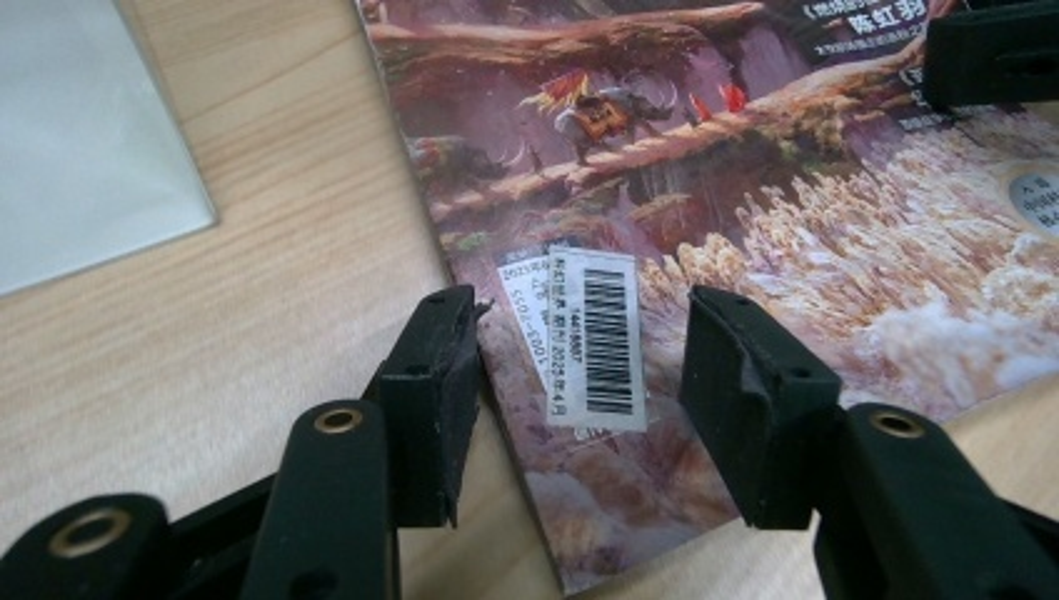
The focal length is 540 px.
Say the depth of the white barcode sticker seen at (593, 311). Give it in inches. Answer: approx. 3.9 in
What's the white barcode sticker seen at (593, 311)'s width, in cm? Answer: approx. 1.6 cm
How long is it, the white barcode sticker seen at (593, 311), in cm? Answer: approx. 3.3 cm
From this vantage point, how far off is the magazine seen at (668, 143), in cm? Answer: approx. 13.0 cm
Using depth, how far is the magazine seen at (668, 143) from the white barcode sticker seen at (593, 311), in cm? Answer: approx. 5.4 cm
